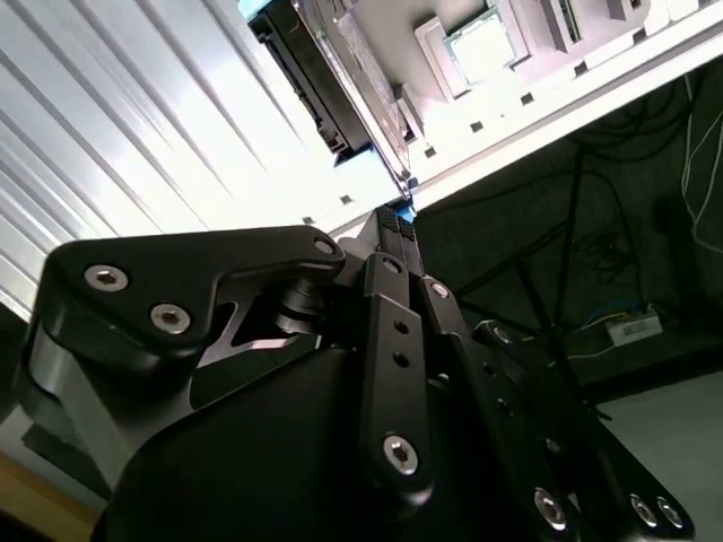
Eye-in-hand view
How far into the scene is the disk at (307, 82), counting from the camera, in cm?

I'd say 18.3 centimetres.

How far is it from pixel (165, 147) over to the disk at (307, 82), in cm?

I get 22.8 centimetres.

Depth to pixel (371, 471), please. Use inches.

It's 2.4 inches away.

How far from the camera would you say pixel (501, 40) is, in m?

Its depth is about 0.290 metres.

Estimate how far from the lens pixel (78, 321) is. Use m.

Close to 0.068 metres.

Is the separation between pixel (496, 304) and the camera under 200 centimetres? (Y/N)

Y.

